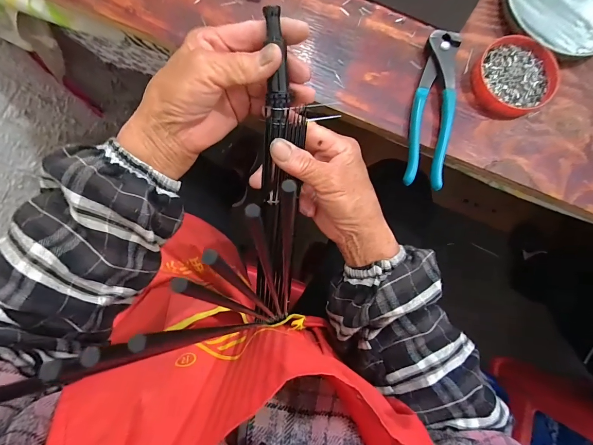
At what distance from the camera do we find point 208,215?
0.67 m

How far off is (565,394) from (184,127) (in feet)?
3.48

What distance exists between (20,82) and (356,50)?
2.104 feet

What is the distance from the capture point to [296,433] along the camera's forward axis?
0.17 metres

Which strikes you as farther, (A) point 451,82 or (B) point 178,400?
(A) point 451,82

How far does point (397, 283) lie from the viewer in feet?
0.83

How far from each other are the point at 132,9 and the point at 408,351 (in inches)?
17.39

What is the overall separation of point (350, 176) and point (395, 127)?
3.94 inches

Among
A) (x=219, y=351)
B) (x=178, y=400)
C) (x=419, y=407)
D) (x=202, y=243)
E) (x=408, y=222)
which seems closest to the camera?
(x=178, y=400)

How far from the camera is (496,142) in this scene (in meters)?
0.32

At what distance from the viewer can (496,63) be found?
0.32 metres

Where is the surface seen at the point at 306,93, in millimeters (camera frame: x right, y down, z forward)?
(8, -106, 251)

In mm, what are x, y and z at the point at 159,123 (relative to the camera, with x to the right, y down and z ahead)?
(-103, -74, 228)

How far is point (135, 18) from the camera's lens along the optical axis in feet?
1.07

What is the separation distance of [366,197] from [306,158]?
0.06 meters

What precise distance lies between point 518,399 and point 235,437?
1.11 meters

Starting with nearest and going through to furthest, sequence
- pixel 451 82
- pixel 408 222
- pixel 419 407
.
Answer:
pixel 419 407 < pixel 451 82 < pixel 408 222

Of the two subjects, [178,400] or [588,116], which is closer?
[178,400]

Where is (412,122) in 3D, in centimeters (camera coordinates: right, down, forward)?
(11.8, -10.2, 31.0)

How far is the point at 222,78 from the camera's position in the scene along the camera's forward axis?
21.7 centimetres

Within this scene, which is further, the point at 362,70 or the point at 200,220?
the point at 200,220

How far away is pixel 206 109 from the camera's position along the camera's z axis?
228 mm

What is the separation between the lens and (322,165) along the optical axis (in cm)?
25.1
